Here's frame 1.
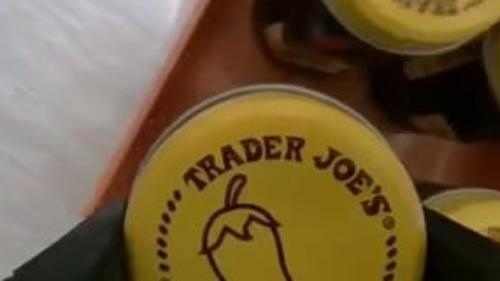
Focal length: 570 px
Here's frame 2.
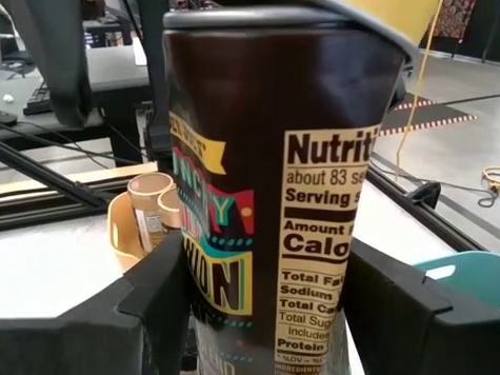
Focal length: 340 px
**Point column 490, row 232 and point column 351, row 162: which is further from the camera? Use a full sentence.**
Measured from the camera, the farther of point column 490, row 232 and point column 351, row 162 is point column 490, row 232.

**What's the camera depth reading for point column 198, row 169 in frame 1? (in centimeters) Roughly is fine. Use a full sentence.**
The estimated depth of point column 198, row 169 in frame 1 from the camera is 8 centimetres.

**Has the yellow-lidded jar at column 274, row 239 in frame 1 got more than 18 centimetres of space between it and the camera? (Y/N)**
N.

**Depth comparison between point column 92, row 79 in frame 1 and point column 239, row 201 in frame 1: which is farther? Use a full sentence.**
Of point column 92, row 79 in frame 1 and point column 239, row 201 in frame 1, the more distant from the viewpoint is point column 92, row 79 in frame 1.

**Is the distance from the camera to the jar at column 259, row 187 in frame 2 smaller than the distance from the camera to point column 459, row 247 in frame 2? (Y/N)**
Y.

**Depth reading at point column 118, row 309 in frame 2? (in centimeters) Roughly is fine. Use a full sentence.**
Point column 118, row 309 in frame 2 lies at roughly 6 centimetres from the camera.

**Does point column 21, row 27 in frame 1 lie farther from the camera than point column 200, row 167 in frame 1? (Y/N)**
Y.

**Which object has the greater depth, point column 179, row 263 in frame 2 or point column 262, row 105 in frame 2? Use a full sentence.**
For point column 179, row 263 in frame 2 versus point column 262, row 105 in frame 2, the deeper object is point column 179, row 263 in frame 2.

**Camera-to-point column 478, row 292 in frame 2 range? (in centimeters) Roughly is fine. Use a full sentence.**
The picture puts point column 478, row 292 in frame 2 at a depth of 39 centimetres.

